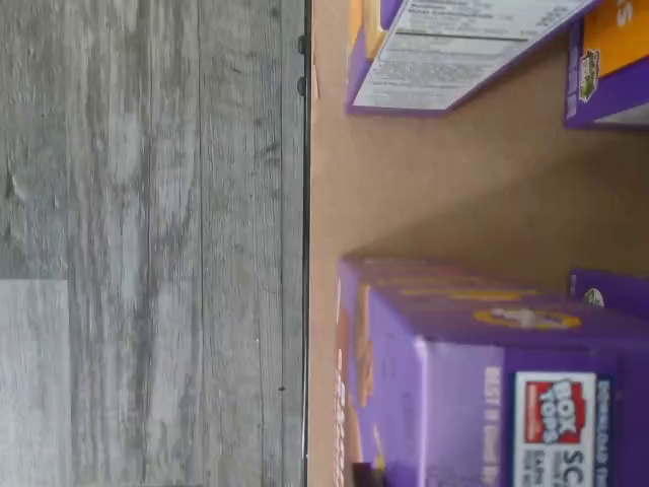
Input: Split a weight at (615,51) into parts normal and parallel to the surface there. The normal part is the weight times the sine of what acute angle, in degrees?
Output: 3
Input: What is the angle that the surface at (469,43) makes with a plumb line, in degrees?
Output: 0
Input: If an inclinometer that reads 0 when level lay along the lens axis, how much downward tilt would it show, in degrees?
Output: 87
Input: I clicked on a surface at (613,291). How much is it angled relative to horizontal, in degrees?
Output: 88
